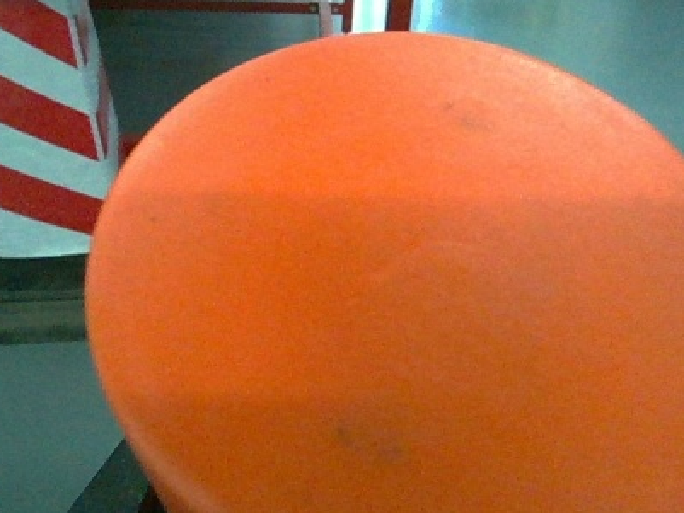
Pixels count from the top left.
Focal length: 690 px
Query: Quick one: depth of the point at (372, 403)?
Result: 66 mm
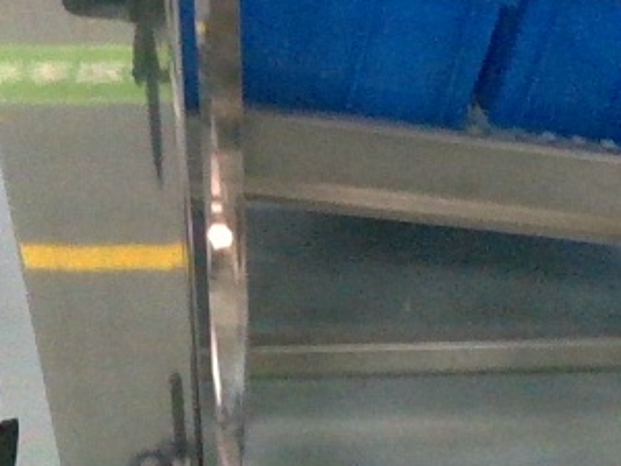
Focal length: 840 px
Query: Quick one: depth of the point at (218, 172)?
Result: 737 mm
